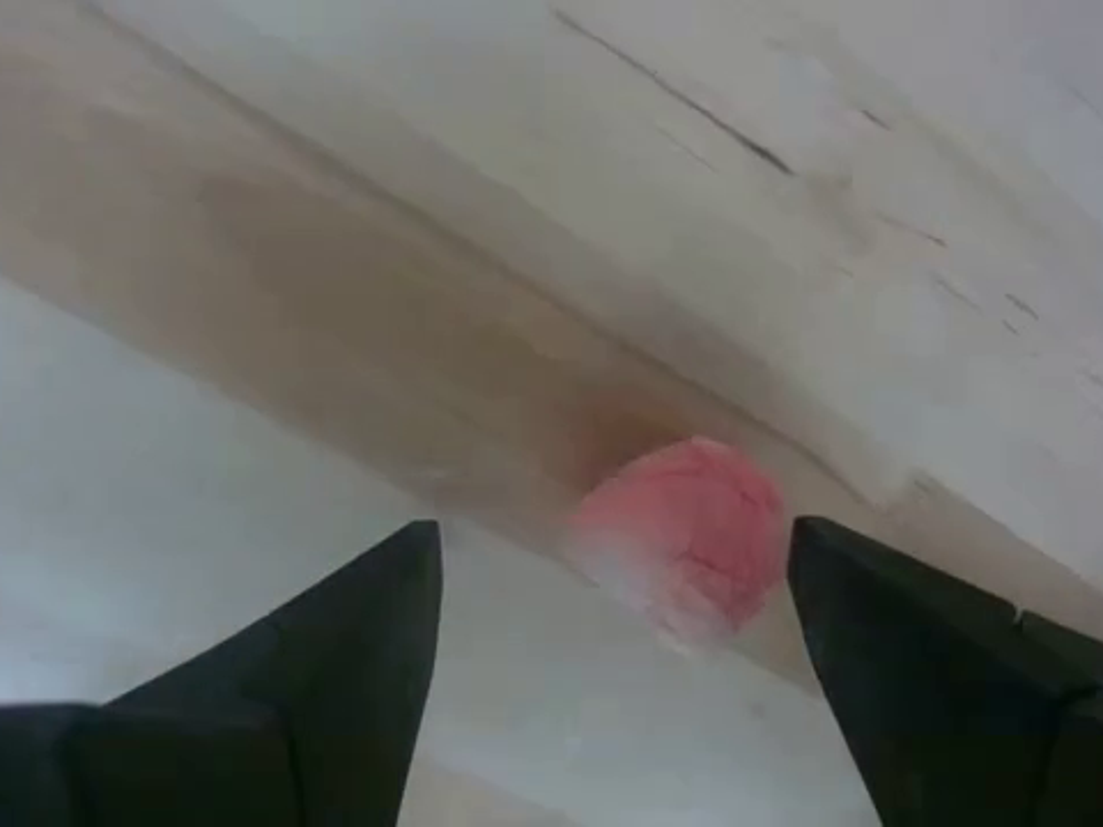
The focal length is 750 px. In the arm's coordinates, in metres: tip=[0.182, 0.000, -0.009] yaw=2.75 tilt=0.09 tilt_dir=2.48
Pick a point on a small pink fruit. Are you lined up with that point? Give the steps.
Small pink fruit: at (685, 534)
Going straight down, the gripper lands at: (620, 545)
Error right in the image ≈ 0.007 m
Error up in the image ≈ 0.006 m
Image right, in the arm's axes = (cos(yaw), sin(yaw)) = (cos(2.75), sin(2.75)) = (-0.924, 0.382)
Image up, in the arm's axes = (-sin(yaw), cos(yaw)) = (-0.382, -0.924)
Move = error right × image right + error up × image up = 0.007 × (-0.924, 0.382) + 0.006 × (-0.382, -0.924) = (-0.009, -0.003) m
Target = tip + move = (0.182, 0.000) + (-0.009, -0.003) = (0.173, -0.003) m
Length of the move = √((-0.009)² + (-0.003)²) = 0.009 m
Lined up (within 0.02 m)? 0.009 < 0.02, so yes
